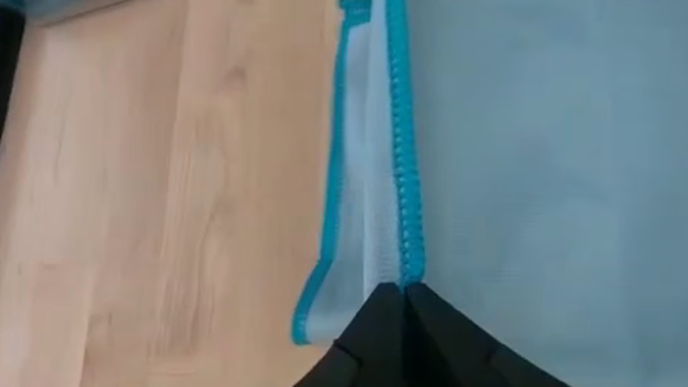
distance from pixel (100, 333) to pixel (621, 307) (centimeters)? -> 25.3
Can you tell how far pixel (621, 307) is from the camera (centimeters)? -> 15.3
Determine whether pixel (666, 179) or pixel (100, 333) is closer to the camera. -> pixel (666, 179)
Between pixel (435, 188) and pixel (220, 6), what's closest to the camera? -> pixel (435, 188)
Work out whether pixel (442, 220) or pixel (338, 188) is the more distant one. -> pixel (338, 188)
